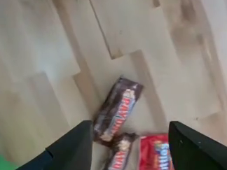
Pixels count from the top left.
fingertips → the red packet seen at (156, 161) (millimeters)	237
